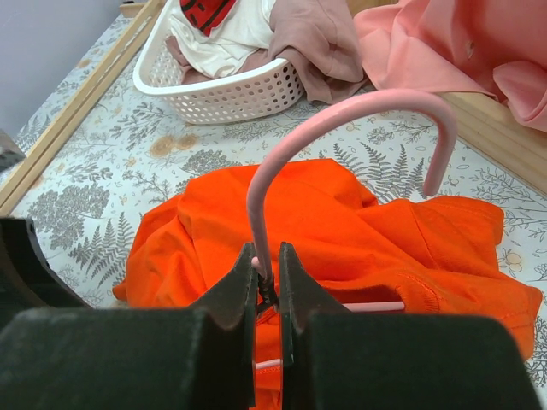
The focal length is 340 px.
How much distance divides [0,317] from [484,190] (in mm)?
381

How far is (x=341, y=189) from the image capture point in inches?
11.65

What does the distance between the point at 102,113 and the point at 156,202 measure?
10.38 inches

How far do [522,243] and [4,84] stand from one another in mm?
872

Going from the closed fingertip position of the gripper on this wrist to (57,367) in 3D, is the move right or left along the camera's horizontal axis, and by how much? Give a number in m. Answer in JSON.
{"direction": "left", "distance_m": 0.019}

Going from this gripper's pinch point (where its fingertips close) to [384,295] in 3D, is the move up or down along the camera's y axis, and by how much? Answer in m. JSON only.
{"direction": "down", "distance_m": 0.038}

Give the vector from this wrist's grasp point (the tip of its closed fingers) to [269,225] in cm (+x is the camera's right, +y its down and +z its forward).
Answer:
(-0.2, -0.4, 14.0)

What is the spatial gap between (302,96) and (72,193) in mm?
363

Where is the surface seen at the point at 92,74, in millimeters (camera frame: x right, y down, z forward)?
(-322, -238, 591)

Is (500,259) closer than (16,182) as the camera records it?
Yes

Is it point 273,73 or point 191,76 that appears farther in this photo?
point 191,76

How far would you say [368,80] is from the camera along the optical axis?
409 mm

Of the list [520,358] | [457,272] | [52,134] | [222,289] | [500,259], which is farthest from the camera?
[52,134]

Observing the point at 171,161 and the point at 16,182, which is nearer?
the point at 171,161

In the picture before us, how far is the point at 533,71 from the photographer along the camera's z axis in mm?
290

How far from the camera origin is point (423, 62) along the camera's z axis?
1.080 feet

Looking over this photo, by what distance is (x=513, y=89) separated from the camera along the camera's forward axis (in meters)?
0.281

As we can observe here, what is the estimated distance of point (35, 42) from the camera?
68.2cm

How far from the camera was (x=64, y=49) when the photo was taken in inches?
28.80

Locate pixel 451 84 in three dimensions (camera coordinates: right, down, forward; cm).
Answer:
(16.6, -11.6, 31.0)

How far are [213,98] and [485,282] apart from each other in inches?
13.07

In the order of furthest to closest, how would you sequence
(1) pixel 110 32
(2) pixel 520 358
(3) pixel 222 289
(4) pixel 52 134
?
(1) pixel 110 32, (4) pixel 52 134, (3) pixel 222 289, (2) pixel 520 358

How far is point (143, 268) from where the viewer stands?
346mm

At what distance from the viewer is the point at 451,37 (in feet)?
0.989

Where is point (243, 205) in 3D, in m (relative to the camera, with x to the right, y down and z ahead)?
(-0.029, -0.003, 0.318)

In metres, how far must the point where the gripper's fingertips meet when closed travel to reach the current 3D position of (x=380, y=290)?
0.106

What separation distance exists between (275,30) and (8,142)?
29.5 centimetres
